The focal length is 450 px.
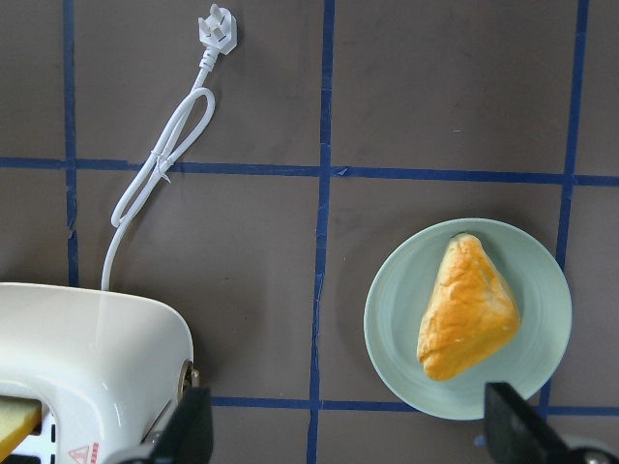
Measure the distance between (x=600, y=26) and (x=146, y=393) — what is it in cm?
51.0

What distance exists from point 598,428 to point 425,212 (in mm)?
297

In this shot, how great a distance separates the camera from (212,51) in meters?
0.408

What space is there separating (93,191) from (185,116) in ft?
0.389

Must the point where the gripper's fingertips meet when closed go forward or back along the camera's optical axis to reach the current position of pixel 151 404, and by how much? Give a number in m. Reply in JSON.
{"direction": "forward", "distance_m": 0.177}

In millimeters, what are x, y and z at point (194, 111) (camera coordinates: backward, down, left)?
(-424, -111, 114)

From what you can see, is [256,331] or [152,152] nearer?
[152,152]

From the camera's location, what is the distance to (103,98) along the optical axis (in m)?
0.424

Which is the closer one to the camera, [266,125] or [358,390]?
[266,125]

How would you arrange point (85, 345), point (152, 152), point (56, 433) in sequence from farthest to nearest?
point (152, 152) → point (85, 345) → point (56, 433)

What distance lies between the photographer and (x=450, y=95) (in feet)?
1.391

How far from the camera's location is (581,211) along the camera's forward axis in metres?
0.438

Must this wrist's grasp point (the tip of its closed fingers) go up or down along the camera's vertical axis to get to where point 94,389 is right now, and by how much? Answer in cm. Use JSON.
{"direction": "down", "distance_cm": 4.6}

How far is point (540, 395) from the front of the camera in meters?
0.462

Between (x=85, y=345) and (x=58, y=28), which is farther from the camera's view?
(x=58, y=28)

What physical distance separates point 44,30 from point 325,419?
46.8 cm

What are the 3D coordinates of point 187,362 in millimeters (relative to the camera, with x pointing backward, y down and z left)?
(-409, 123, 117)

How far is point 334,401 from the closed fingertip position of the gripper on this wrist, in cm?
32.4

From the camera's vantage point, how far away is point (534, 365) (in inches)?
17.36

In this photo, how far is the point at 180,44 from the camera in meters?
0.417

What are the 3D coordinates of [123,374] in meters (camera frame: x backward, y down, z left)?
(-0.316, 0.103, 0.136)

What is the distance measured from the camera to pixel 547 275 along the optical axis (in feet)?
1.397

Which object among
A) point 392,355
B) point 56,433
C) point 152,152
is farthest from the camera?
point 392,355

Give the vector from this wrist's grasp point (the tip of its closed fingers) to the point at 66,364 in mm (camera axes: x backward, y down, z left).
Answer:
(-137, 31, 177)

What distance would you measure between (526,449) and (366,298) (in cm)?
33.2

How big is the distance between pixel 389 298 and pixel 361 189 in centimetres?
10.9

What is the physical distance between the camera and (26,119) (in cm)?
42.6
